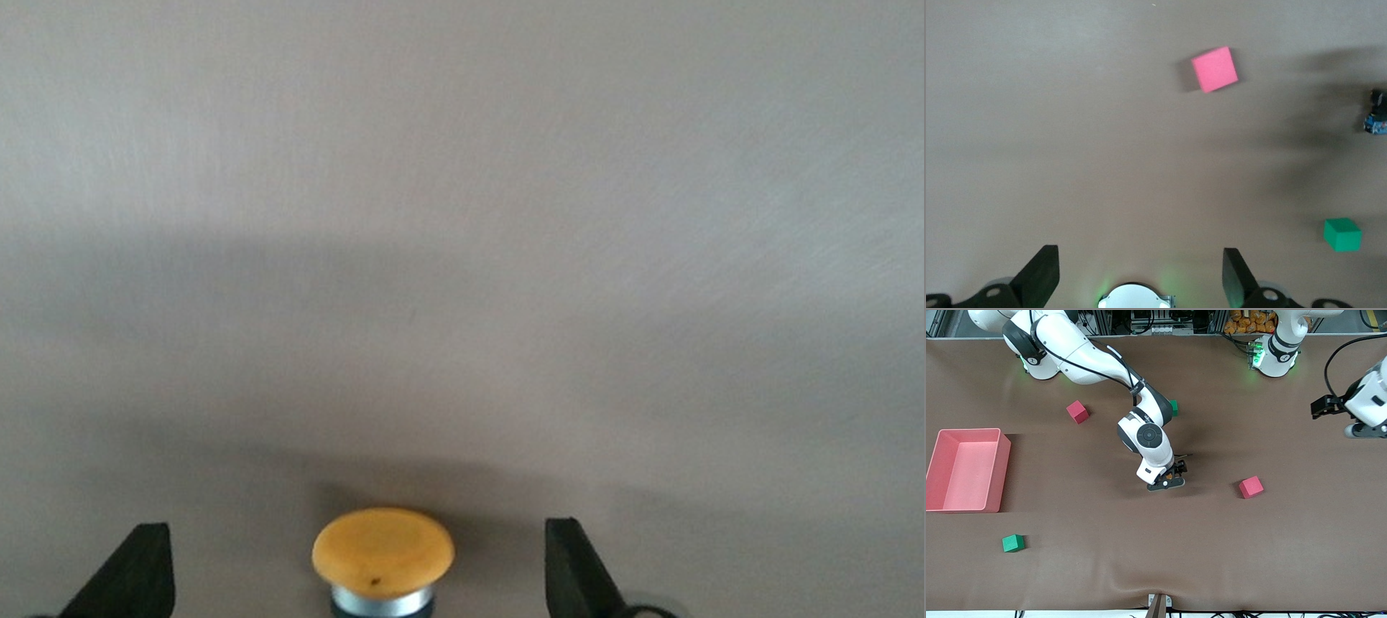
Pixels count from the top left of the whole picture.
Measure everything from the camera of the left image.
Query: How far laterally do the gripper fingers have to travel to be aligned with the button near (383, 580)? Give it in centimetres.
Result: right by 0.6 cm
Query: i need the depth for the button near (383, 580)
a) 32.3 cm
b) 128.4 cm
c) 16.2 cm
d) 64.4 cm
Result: c
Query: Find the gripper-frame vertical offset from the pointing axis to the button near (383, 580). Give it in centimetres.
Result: down by 1.2 cm
